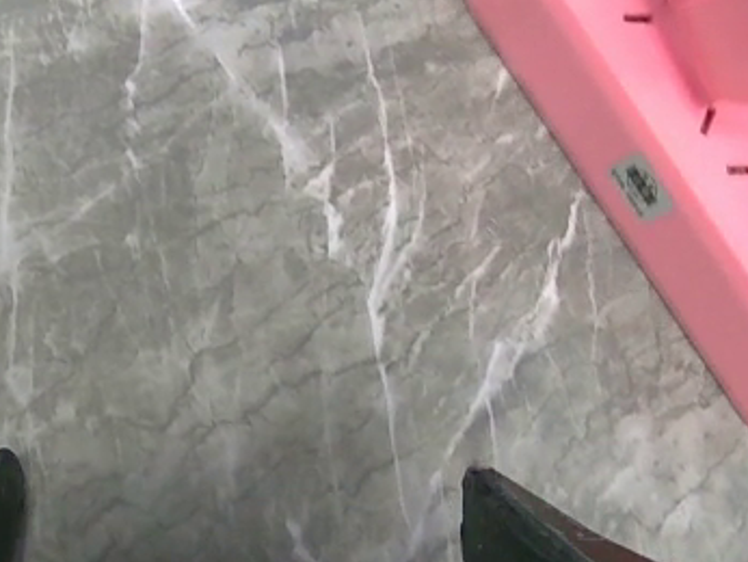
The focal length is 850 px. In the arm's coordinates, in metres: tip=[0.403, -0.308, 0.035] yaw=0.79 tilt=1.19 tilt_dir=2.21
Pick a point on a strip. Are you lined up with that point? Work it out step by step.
Strip: at (729, 139)
Spot straight below the gripper: (208, 496)
Offset right in the image: about 0.111 m
Offset up in the image: about 0.083 m
Image right, in the arm's axes = (cos(yaw), sin(yaw)) = (cos(0.79), sin(0.79)) = (0.704, 0.710)
Image up, in the arm's axes = (-sin(yaw), cos(yaw)) = (-0.710, 0.704)
Move = offset right * image right + offset up * image up = 0.111 * (0.704, 0.710) + 0.083 * (-0.710, 0.704) = (0.019, 0.137) m
Target = tip + move = (0.403, -0.308) + (0.019, 0.137) = (0.422, -0.171) m
Length of the move = sqrt(0.019^2 + 0.137^2) = 0.138 m
Lined up (within 0.02 m)? 0.138 >= 0.02, so no
